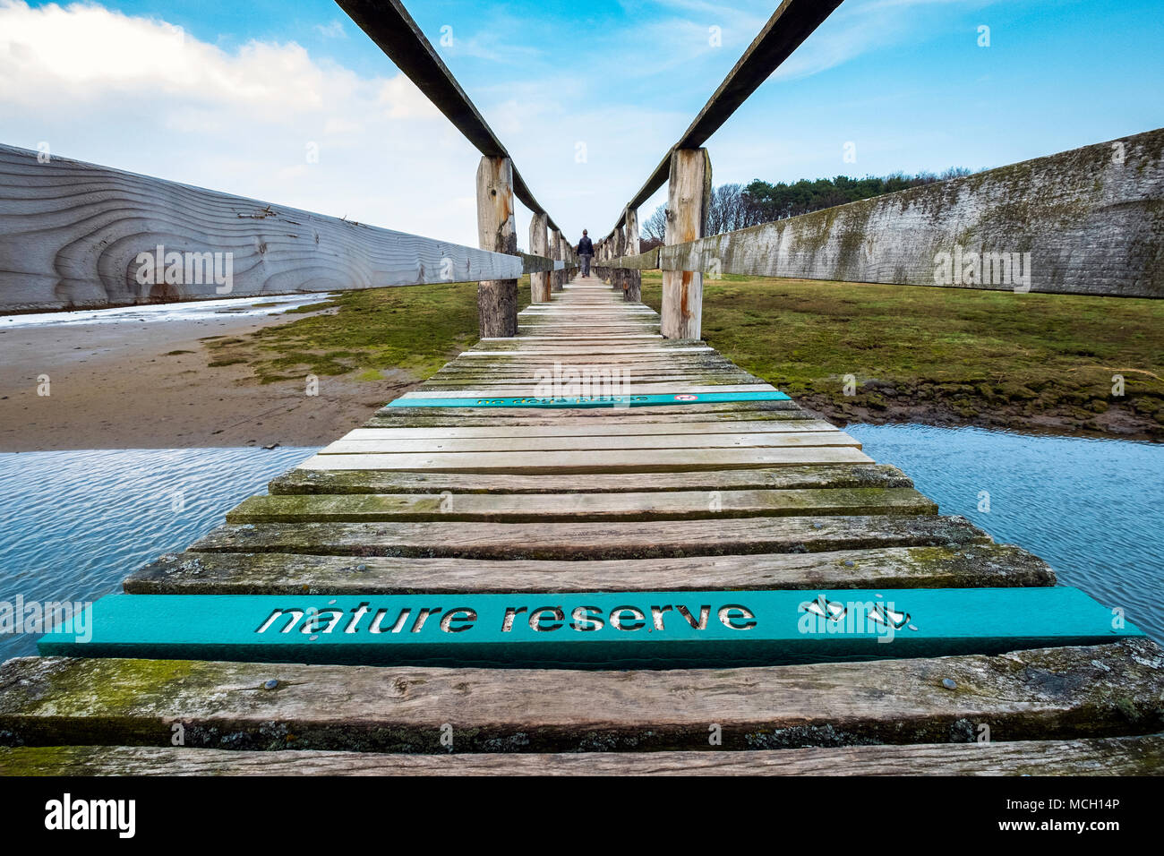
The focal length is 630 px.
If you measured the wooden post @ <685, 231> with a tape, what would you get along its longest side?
1.00 m
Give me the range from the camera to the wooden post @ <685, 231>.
3.30 m
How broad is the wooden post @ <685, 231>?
0.19 m
